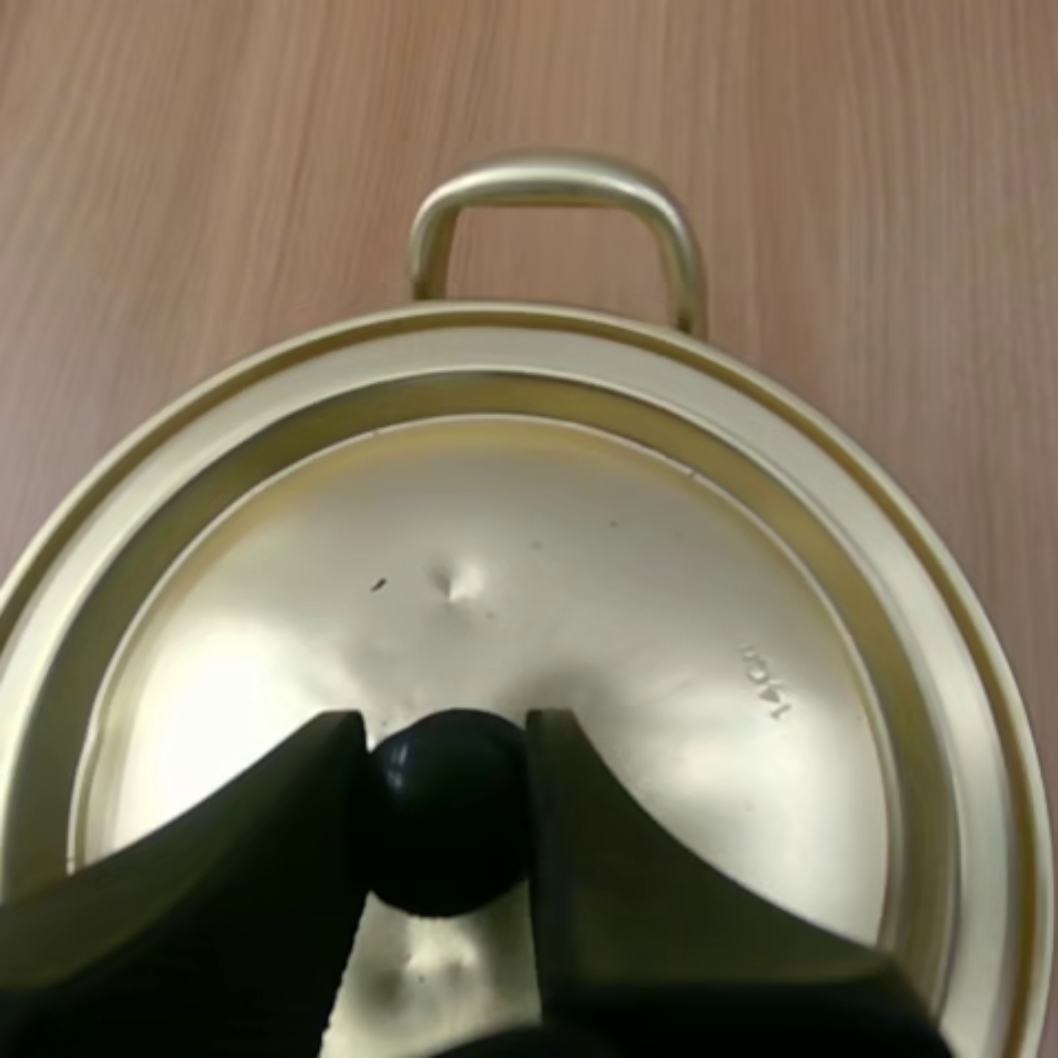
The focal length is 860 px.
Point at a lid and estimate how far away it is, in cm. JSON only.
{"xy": [439, 505], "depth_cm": 14.7}
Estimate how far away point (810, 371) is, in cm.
21.8
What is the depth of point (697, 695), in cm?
13.6
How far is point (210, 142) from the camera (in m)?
0.26
